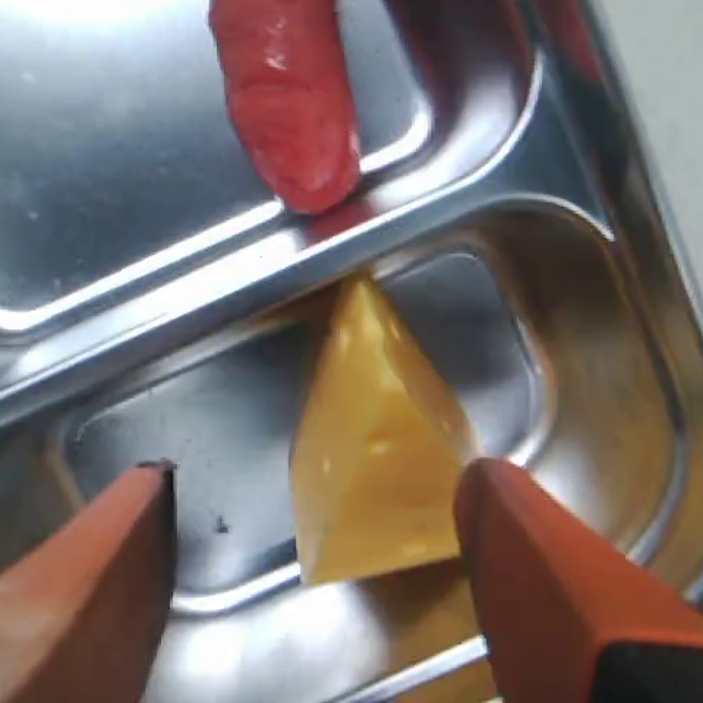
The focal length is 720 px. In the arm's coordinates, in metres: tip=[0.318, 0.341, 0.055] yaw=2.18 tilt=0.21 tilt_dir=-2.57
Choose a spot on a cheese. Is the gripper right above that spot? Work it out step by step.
Cheese: at (375, 441)
Where the gripper would land: (325, 469)
Offset right in the image ~ 0.009 m
Offset up in the image ~ 0.007 m
Image right, in the arm's axes = (cos(yaw), sin(yaw)) = (cos(2.18), sin(2.18)) = (-0.572, 0.820)
Image up, in the arm's axes = (-sin(yaw), cos(yaw)) = (-0.820, -0.572)
Move = offset right * image right + offset up * image up = 0.009 * (-0.572, 0.820) + 0.007 * (-0.820, -0.572) = (-0.011, 0.003) m
Target = tip + move = (0.318, 0.341) + (-0.011, 0.003) = (0.307, 0.344) m
Length of the move = sqrt((-0.011)**2 + 0.003**2) = 0.011 m
Lined up (within 0.02 m)? 0.011 < 0.02, so yes
